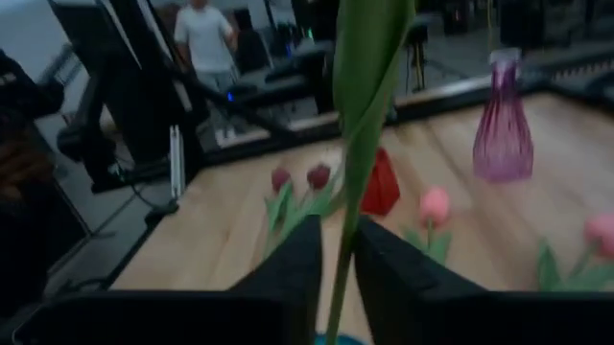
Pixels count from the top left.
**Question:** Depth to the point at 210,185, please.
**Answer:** Looks like 60 cm.

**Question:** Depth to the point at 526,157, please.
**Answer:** Looks like 37 cm.

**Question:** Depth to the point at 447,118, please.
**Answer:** Looks like 60 cm.

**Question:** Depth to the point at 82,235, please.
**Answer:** Looks like 233 cm.

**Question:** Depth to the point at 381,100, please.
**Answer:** Looks like 8 cm.

